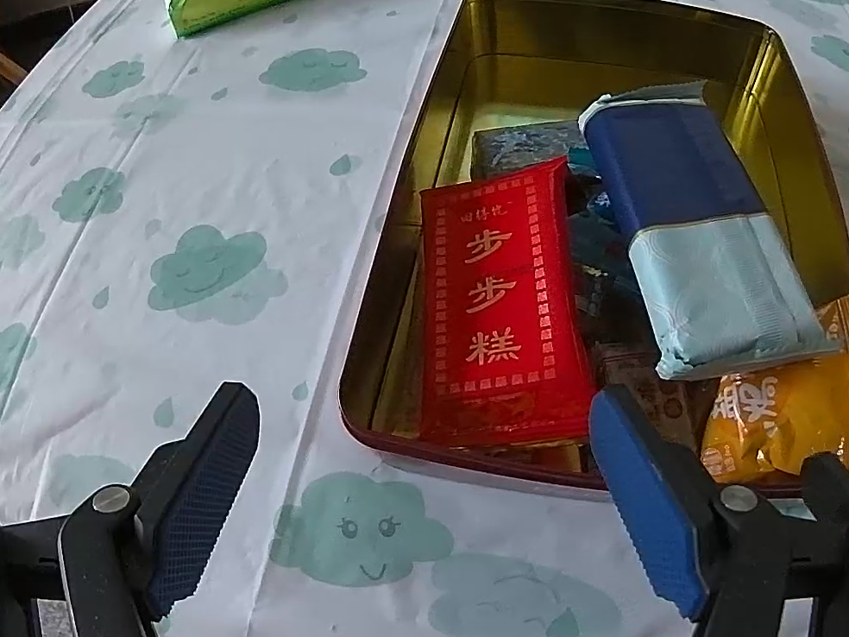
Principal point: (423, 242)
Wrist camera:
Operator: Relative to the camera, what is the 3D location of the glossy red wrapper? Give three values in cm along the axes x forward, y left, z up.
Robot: [16.2, -2.6, -3.7]
